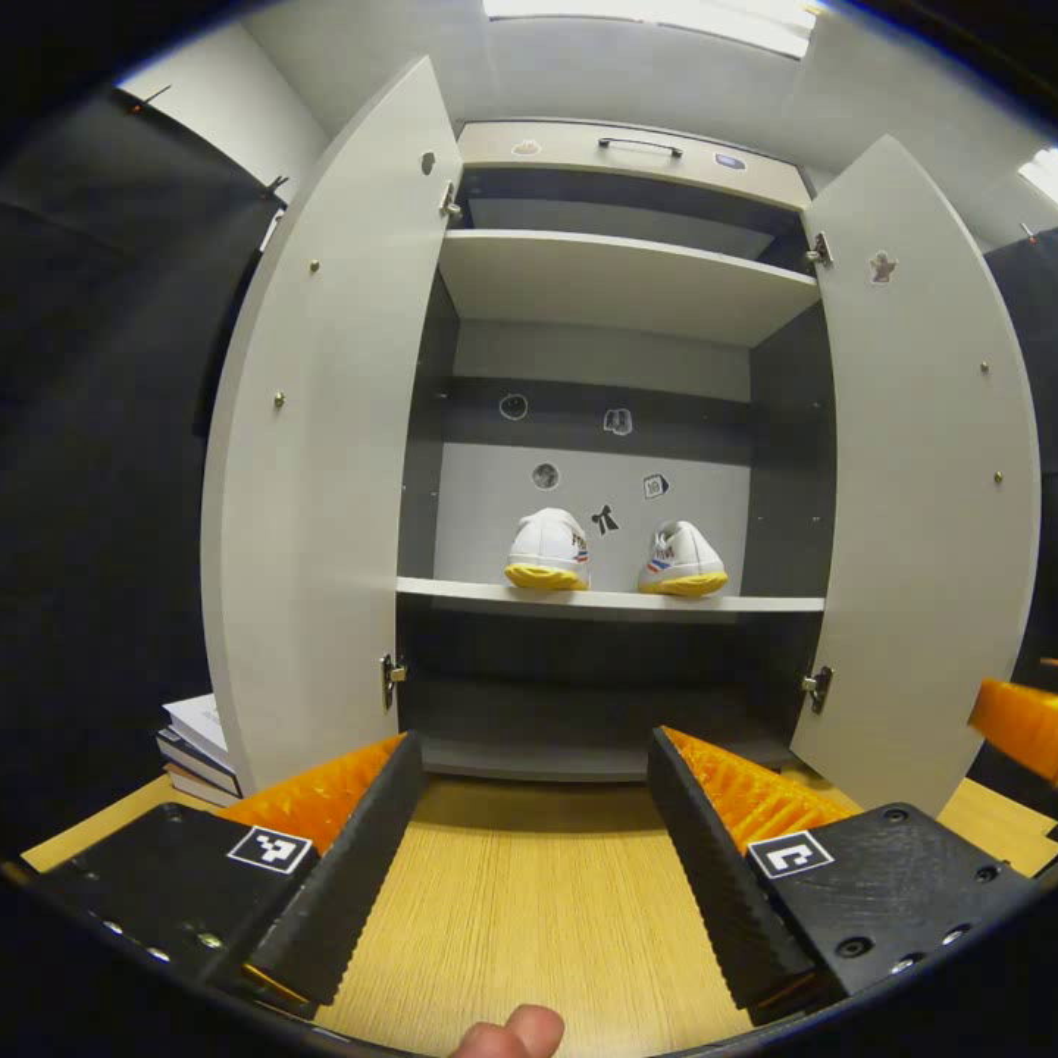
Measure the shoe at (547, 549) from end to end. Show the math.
Real size ≈ 6.7 cm
Endpoints: (510, 549), (587, 549)
Apparent size = 587 − 510 = 77 px
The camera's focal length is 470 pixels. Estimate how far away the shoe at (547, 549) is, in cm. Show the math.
Distance from the camera = focal length × real size / apparent size = 470 × 6.7 / 77 = 40.9 cm
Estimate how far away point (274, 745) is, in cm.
20.9
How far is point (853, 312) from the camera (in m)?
0.386
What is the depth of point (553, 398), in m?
0.684
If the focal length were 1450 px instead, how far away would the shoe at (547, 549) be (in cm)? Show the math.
Distance from the camera = focal length × real size / apparent size = 1450 × 6.7 / 77 = 126.2 cm
